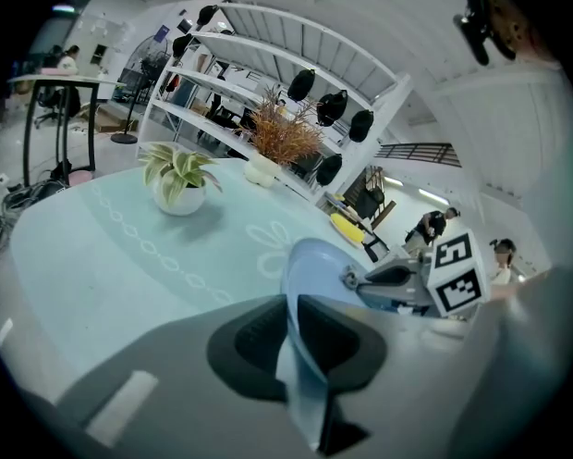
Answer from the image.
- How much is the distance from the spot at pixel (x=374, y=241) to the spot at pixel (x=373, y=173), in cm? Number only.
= 456.7
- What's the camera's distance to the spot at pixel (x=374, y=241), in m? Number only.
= 1.653
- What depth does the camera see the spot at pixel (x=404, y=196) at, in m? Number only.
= 4.007
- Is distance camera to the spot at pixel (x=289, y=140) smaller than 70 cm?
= yes
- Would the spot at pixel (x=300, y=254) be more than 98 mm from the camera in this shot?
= yes
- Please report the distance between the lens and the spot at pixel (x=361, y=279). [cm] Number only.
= 22.6
